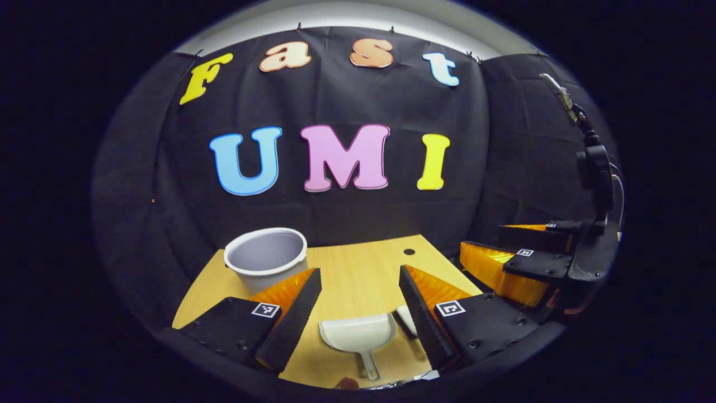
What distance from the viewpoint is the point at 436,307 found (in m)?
0.067

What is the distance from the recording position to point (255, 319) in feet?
0.172

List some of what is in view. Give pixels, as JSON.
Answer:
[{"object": "wooden desktop", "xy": [358, 268]}, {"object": "pale grey dustpan", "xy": [358, 334]}]

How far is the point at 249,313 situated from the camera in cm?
5.5
